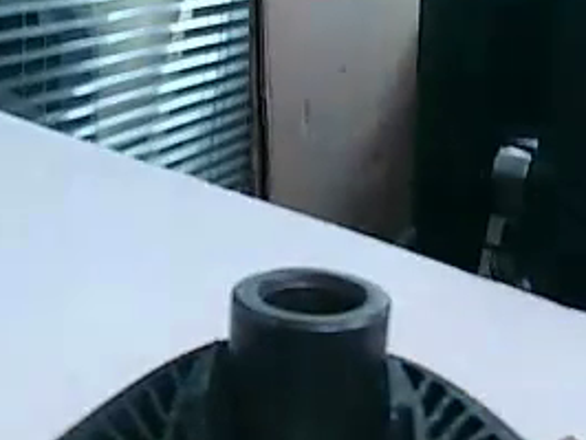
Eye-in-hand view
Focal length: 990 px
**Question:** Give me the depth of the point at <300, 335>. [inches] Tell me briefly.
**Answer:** The point at <300, 335> is at a depth of 4.5 in.

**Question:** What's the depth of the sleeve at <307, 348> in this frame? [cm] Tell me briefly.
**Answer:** The camera sees the sleeve at <307, 348> at a depth of 11.5 cm.

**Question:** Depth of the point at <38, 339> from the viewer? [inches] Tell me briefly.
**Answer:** In camera coordinates, the point at <38, 339> has a depth of 13.3 in.

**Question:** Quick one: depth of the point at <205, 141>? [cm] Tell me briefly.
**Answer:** The z-distance from the camera to the point at <205, 141> is 115.0 cm.

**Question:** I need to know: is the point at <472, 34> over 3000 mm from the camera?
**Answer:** no

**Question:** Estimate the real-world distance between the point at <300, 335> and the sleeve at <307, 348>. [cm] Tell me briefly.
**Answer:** The sleeve at <307, 348> lies at a distance from the point at <300, 335> of about 0.2 cm.

